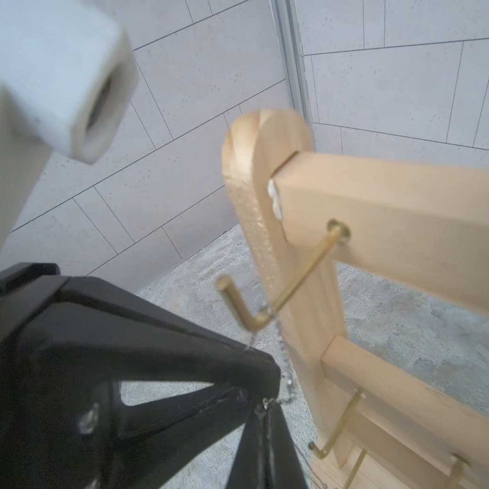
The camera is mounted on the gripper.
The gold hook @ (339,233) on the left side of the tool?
no

